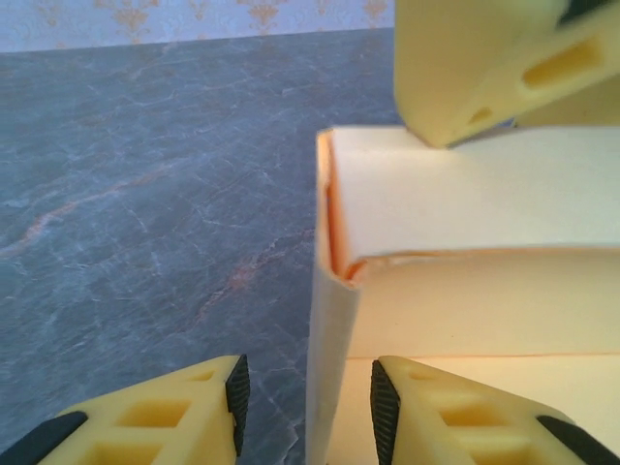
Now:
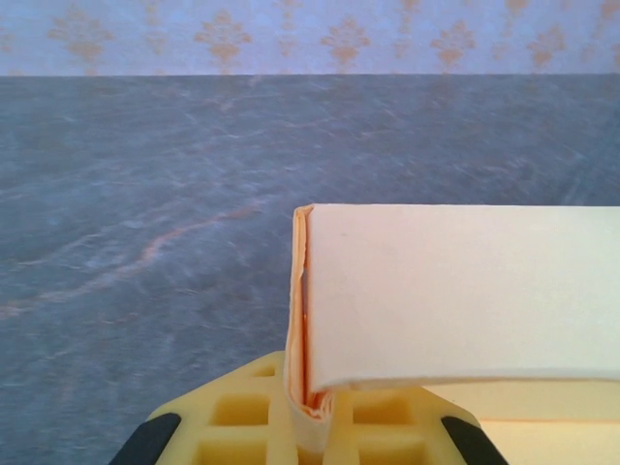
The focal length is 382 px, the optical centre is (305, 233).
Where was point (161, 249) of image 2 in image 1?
[48, 226]
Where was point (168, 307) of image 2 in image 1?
[52, 286]
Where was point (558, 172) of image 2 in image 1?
hidden
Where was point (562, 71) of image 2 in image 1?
hidden
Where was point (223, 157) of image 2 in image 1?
[128, 125]
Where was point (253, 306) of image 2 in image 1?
[152, 273]
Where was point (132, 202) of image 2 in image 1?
[17, 181]
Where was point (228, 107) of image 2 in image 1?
[136, 75]
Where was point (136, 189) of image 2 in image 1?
[23, 166]
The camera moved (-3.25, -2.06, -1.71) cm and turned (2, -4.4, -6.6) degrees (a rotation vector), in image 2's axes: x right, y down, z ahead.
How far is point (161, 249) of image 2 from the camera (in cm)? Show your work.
Same point in image 1: (48, 226)
Lens distortion: small
Corrected for the turn = (48, 226) rotated by (-2, 4.4, 6.6) degrees = (90, 213)
Parallax in x = 90 - 161 = -71 px
Pixels from centre = 90 - 305 = -215 px
Depth = (focal length · move right - pixels from centre · move ahead) / parallax = (382 · (-3.25) - (-215) · (-1.71)) / (-71) = (-1241.5 - 367.65) / (-71) = -1609.15 / (-71) = 22.7 cm
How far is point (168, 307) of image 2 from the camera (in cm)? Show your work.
Same point in image 1: (52, 286)
Lens distortion: small
Corrected for the turn = (52, 286) rotated by (-2, 4.4, 6.6) degrees = (86, 270)
Parallax in x = 86 - 168 = -82 px
Pixels from centre = 86 - 305 = -219 px
Depth = (focal length · move right - pixels from centre · move ahead) / parallax = (382 · (-3.25) - (-219) · (-1.71)) / (-82) = (-1241.5 - 374.49) / (-82) = -1615.99 / (-82) = 19.7 cm
